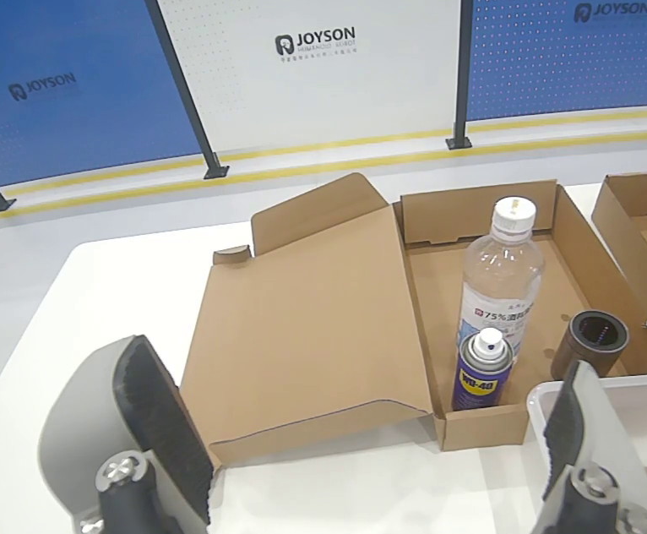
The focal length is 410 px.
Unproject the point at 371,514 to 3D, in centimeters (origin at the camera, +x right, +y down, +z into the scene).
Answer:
(3.9, 21.1, 31.4)

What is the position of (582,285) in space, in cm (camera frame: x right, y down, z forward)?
(30.8, 1.8, 45.6)

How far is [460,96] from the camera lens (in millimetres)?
2379

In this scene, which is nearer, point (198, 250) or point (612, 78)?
point (198, 250)

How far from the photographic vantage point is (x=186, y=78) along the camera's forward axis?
240.1 centimetres

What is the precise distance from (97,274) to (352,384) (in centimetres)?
47.3

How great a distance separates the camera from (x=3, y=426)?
0.456 metres

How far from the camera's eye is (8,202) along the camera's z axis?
2898 mm

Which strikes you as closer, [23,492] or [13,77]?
[23,492]

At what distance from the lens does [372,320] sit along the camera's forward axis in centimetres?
40.6

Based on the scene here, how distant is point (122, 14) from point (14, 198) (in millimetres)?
1514

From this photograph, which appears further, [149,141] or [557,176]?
[149,141]

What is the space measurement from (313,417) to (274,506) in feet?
0.364

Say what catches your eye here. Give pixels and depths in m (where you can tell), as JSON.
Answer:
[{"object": "dark hollow cylinder", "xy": [589, 348], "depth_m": 0.322}, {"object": "clear plastic bottle", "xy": [502, 275]}]

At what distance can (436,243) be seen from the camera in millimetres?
560

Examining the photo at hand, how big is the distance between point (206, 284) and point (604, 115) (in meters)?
2.875

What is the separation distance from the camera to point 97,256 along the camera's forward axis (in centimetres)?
67.9

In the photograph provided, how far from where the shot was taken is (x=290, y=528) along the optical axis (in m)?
0.318
